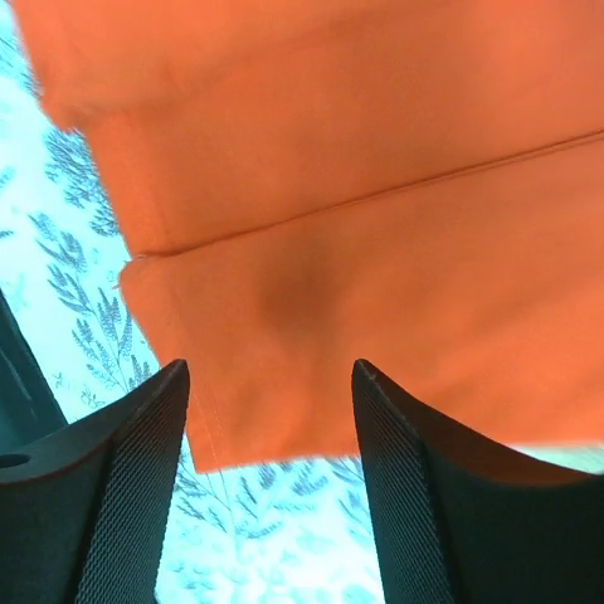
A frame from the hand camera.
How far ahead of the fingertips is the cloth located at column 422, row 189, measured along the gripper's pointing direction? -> 4.4 centimetres.
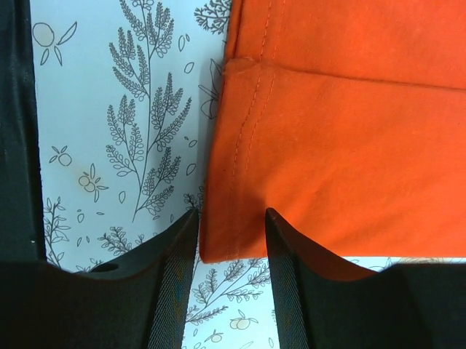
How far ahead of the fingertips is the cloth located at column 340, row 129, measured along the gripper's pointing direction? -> 3.2 centimetres.
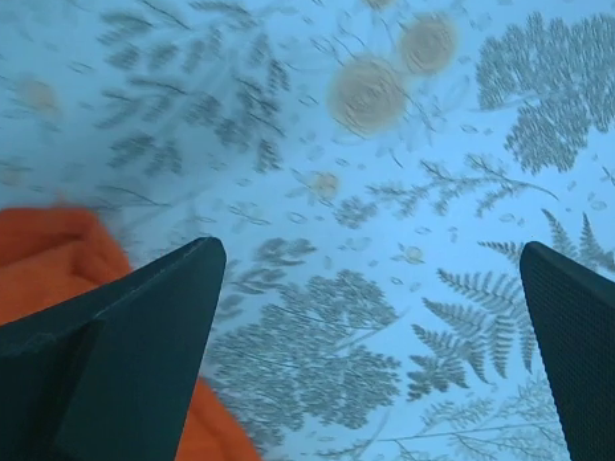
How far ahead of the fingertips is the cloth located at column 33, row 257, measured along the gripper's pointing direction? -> 4.3 centimetres.
